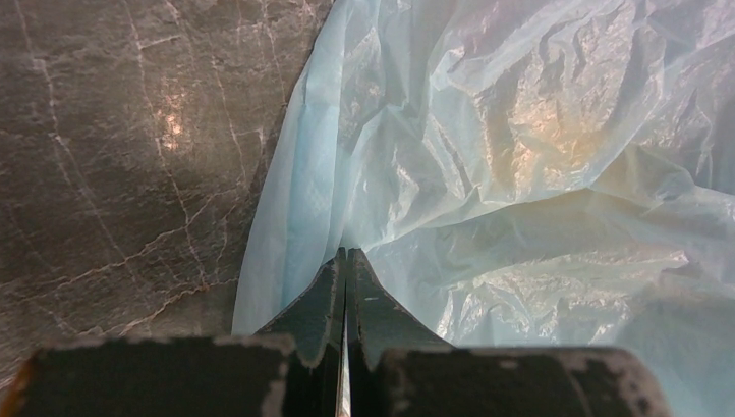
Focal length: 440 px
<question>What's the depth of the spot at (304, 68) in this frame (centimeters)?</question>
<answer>12.0 centimeters</answer>
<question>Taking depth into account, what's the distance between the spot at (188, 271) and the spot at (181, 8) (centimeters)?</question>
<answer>6.5 centimeters</answer>
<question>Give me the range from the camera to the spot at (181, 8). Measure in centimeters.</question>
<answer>9.5 centimeters</answer>
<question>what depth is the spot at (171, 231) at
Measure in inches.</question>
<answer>4.3 inches</answer>
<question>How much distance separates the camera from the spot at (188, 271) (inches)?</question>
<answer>4.6 inches</answer>
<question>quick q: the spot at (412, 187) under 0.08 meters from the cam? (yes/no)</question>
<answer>no</answer>
